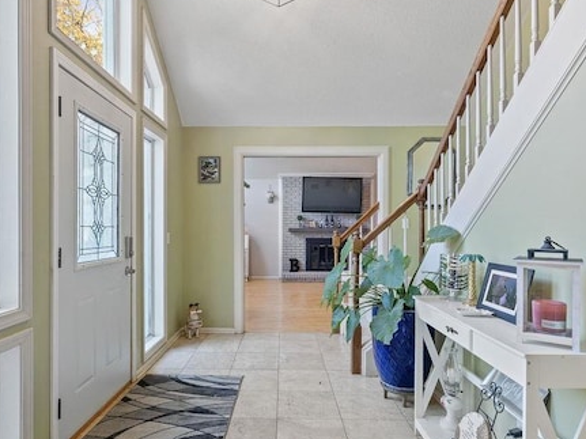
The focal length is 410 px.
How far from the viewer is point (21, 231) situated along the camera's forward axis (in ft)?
5.54

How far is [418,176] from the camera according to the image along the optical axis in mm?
4267

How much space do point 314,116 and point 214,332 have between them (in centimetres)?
247

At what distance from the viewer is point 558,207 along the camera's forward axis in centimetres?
156

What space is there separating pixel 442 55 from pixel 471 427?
299cm

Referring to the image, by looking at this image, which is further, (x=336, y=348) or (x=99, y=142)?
(x=336, y=348)

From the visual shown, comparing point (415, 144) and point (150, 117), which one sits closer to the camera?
point (150, 117)

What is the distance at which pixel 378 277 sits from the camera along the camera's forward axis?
7.75ft

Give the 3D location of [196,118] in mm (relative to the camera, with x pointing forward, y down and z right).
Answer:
(4178, -1038, -1001)

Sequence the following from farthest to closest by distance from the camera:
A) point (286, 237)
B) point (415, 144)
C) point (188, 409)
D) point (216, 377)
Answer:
point (286, 237), point (415, 144), point (216, 377), point (188, 409)

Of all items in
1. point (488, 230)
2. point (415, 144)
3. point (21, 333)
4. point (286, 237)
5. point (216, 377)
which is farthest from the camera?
point (286, 237)

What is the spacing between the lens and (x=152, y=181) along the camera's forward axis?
359cm

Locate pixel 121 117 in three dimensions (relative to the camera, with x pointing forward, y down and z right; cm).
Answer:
(268, -68, -115)

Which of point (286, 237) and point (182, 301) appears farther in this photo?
point (286, 237)

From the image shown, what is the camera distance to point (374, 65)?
3695 millimetres

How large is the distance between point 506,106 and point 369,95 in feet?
7.27

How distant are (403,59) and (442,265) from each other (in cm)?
210

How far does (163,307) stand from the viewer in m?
3.62

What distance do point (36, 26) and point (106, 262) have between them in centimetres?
133

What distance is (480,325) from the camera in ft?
5.29

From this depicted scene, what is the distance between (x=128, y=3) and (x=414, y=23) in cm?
220

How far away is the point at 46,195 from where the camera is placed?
6.19 ft

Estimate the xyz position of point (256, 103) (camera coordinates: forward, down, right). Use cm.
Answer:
(404, -115, -37)
